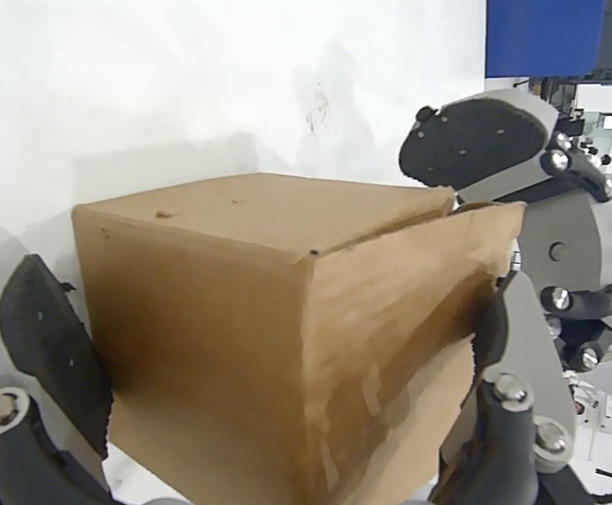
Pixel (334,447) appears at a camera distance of 89 millimeters.
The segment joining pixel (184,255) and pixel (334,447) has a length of 51 millimeters.
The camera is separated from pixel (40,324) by 92 millimeters.
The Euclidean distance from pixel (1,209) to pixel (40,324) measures 30 millimeters.
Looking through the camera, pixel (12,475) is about 63 millimeters away.
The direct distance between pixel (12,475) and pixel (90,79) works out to 97 millimeters.
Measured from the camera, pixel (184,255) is 88 millimeters away.
